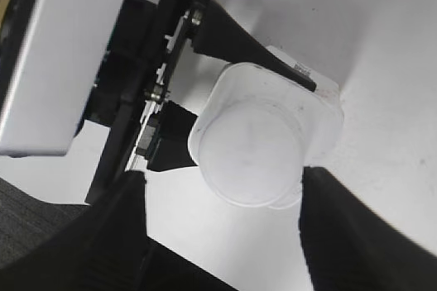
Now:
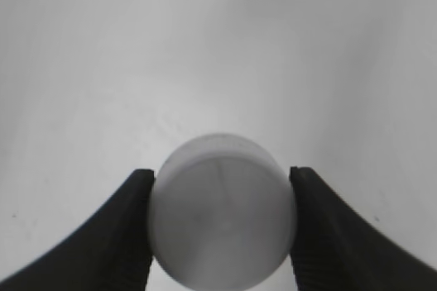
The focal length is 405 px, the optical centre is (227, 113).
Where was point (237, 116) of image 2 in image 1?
out of view
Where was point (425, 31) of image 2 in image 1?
out of view
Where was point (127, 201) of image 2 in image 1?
on the gripper
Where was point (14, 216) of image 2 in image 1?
[423, 175]
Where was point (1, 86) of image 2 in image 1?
out of view
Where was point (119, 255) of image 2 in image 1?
on the gripper
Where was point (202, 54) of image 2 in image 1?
out of view
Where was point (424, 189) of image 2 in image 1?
out of view
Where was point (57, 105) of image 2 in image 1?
out of view
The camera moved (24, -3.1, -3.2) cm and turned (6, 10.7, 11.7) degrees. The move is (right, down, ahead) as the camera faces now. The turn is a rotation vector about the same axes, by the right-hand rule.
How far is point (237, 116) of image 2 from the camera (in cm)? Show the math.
Same point in image 1: out of view, so can't triangulate
Estimated depth ≈ 28.3 cm
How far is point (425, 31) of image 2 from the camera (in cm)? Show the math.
Same point in image 1: out of view, so can't triangulate
Estimated depth ≈ 26.8 cm
